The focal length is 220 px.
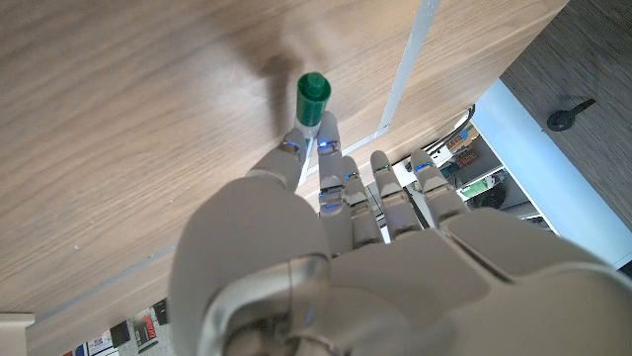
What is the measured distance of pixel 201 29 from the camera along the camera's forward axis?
96 mm

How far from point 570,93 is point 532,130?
0.200m

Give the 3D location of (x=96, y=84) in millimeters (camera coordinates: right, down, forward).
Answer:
(-95, -41, 95)

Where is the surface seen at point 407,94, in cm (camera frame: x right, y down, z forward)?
(10.0, -9.6, 24.2)

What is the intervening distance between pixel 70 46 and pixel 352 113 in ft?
0.616

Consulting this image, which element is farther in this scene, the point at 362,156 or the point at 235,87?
the point at 362,156

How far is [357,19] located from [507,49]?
26.3 cm

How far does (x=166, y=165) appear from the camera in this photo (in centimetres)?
15.6

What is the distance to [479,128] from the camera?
4.316ft

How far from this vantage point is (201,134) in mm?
147

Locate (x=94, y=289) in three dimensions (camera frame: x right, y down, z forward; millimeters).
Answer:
(-283, 117, 278)

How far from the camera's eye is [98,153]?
0.402 ft

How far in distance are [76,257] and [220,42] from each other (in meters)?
0.231

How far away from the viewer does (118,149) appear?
0.126 metres

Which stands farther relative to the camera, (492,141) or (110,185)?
(492,141)

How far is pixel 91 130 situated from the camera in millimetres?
110

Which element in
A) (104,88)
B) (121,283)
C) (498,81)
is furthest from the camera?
(498,81)

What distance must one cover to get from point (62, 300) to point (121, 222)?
182 mm

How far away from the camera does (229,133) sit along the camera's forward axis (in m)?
0.160

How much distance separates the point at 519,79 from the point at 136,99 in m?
1.585

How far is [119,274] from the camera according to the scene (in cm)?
27.9

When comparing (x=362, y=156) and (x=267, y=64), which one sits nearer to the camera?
(x=267, y=64)

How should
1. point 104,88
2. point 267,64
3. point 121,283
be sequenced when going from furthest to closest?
1. point 121,283
2. point 267,64
3. point 104,88
